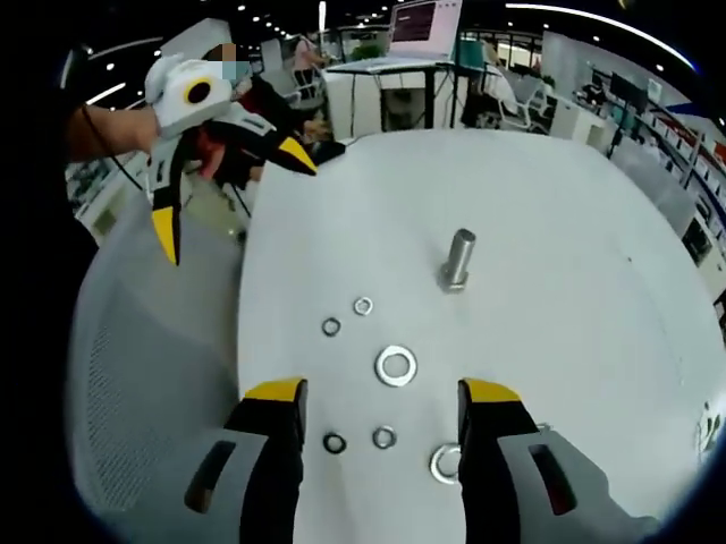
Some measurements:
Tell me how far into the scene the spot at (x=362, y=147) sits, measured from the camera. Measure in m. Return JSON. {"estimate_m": 0.438}
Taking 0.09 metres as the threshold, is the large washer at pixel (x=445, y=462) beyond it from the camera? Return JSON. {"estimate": true}
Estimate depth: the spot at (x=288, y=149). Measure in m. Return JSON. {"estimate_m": 0.200}
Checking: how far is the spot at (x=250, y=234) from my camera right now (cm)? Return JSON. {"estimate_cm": 30.7}
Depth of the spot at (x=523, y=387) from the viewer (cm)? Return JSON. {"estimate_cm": 16.4}
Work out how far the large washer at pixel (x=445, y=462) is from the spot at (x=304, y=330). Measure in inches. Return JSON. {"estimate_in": 6.7}
